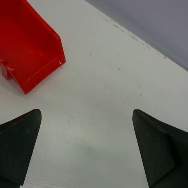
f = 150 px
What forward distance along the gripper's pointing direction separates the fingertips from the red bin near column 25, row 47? 23.0 cm
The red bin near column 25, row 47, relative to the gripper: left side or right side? left
